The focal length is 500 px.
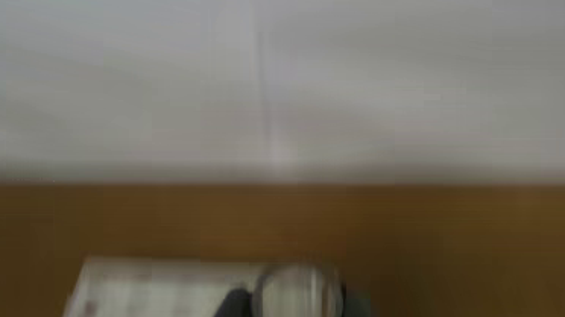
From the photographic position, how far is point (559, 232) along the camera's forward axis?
1.451 feet

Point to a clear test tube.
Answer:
(298, 311)

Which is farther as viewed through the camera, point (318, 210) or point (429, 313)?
point (318, 210)

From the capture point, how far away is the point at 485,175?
19.31 inches

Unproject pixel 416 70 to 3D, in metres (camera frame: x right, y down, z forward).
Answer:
(0.110, -0.072, 0.404)

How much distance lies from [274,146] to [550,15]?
256 mm

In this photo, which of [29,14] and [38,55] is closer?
[29,14]

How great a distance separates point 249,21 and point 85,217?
25.8 centimetres

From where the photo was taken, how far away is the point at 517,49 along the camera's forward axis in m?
0.382

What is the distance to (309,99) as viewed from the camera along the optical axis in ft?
1.431

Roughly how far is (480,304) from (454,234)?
0.068 metres

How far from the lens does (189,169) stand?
518mm

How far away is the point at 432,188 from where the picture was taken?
484mm

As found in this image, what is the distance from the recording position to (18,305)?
0.433 m

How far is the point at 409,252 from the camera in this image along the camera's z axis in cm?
44.0

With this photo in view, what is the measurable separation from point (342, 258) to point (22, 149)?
343mm

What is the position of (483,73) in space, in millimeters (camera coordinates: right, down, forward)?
(165, -70, 402)

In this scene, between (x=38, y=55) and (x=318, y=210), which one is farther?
(x=318, y=210)
